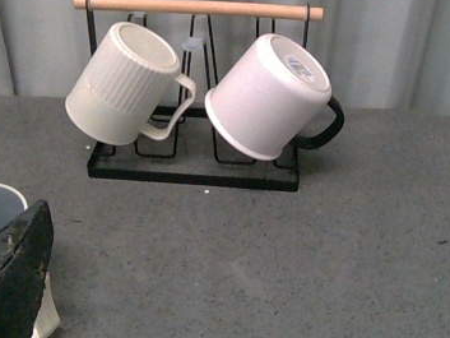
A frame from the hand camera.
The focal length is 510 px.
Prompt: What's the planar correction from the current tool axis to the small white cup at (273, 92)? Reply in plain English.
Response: In the tool frame, pointing the fingers straight at the small white cup at (273, 92) calls for a shift of 47 millimeters right and 148 millimeters down.

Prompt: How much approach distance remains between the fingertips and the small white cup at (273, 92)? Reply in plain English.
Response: The gripper's remaining advance to be level with the small white cup at (273, 92) is 313 millimeters.

